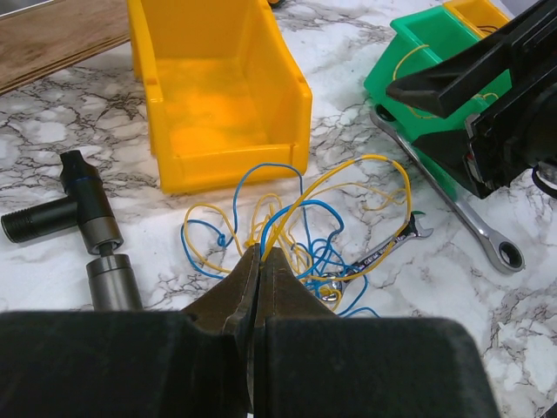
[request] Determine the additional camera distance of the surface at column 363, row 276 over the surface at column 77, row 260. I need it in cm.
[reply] 6.0 cm
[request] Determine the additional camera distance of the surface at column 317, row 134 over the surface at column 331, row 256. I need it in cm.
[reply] 6.3 cm
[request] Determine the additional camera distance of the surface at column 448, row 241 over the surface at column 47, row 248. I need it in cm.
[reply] 11.0 cm
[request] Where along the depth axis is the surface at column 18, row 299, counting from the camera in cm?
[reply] 21.4 cm
